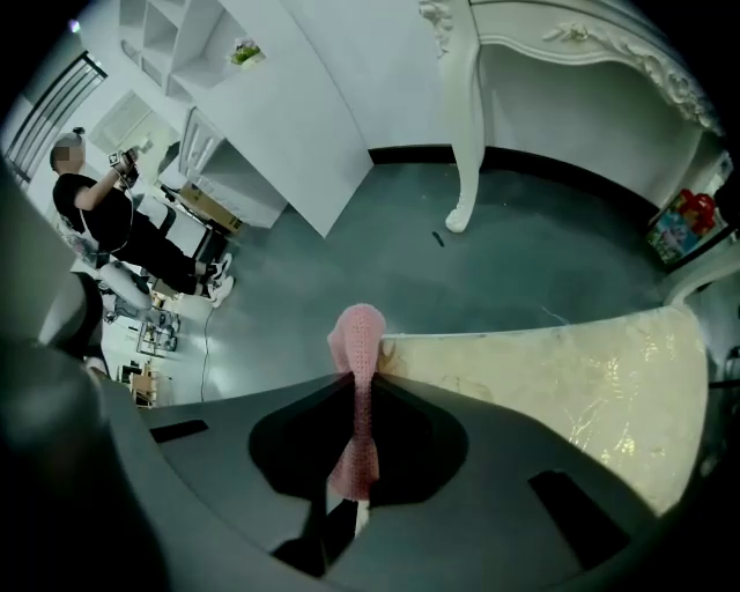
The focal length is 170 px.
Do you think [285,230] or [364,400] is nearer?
[364,400]

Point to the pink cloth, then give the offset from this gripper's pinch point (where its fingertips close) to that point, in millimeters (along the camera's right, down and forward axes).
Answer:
(357, 335), offset (2, -25, -2)

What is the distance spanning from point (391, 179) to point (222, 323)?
55.54 inches

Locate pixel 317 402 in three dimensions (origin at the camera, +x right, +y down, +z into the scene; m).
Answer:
(-0.022, 0.050, 0.068)

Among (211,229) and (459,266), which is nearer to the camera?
(459,266)

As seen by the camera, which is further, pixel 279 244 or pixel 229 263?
pixel 229 263

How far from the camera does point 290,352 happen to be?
68.4 centimetres

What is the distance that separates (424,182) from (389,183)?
0.187m

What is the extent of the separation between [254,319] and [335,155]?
3.105ft

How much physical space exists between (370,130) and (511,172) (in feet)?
2.363

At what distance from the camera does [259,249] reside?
1.101m

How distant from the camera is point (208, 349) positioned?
1002 millimetres

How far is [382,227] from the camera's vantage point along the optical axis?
2.364 ft

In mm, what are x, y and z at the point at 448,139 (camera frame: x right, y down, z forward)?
(376, -697, 612)

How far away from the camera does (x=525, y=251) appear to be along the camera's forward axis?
1.484 feet

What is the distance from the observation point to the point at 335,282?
71.0 cm

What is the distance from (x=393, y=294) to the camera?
0.590 metres

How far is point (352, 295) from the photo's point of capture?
656 mm
